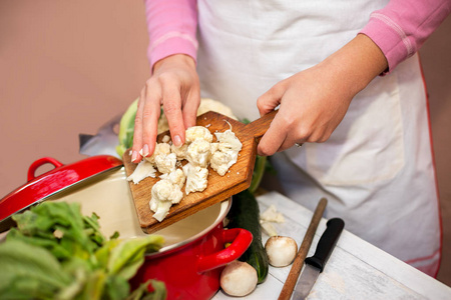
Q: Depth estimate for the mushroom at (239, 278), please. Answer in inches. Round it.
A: 26 inches.
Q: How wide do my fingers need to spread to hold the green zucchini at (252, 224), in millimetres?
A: 46 millimetres.
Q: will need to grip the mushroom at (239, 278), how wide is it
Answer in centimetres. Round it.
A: 5 centimetres.
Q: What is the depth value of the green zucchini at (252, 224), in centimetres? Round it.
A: 75 centimetres.
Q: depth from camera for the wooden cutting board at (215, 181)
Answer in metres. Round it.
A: 0.68 metres.
